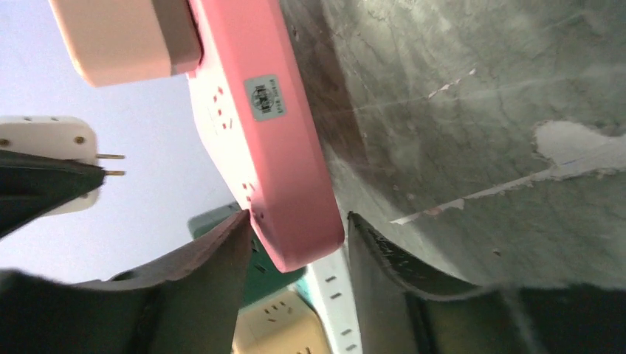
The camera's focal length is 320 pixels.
hey which is further back, the spot at pixel (x=252, y=130) or the spot at pixel (x=547, y=74) Looks like the spot at pixel (x=252, y=130).
Quick one: the spot at pixel (x=71, y=69) or the spot at pixel (x=359, y=239), which is farther out from the camera? That would be the spot at pixel (x=71, y=69).
How far away from the viewer does the spot at pixel (x=557, y=112) sit, in cm? Depth: 7.5 cm.
how far away is the spot at pixel (x=182, y=136) from the camera in this shot
I need it in cm. 63.6 cm, roughly.
What distance separates the spot at pixel (x=150, y=181) from the camera, in cm? Approximately 59.3 cm.
